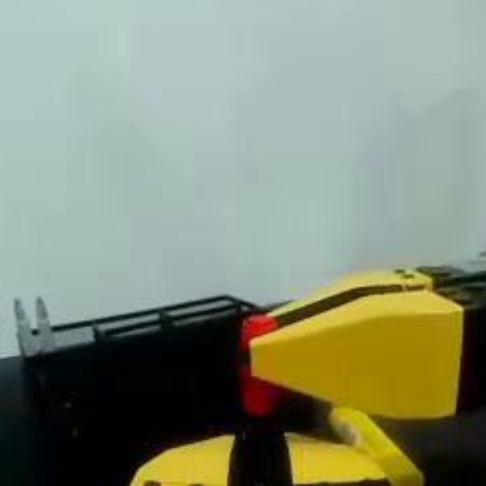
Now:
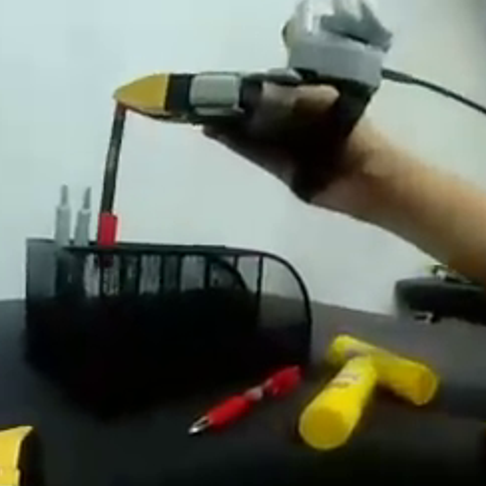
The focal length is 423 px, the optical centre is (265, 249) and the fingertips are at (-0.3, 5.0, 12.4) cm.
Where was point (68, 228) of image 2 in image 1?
[28, 339]
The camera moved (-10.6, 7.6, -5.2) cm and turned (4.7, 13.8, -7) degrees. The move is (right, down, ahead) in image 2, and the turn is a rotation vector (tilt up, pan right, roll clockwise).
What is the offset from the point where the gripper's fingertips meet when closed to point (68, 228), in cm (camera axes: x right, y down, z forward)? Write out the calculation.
In image 1: (28, 339)
Lens distortion: too large to triangulate
Depth by eye ≈ 27.1 cm
Right of the camera ≈ -13.7 cm
Down from the camera ≈ -1.5 cm
From the fingertips = (right, down, depth) - fingertips = (-13.7, -1.5, 27.1) - (-0.3, 5.0, 12.4) = (-13.4, -6.5, 14.7) cm
Would the fingertips close on that exact spot? no
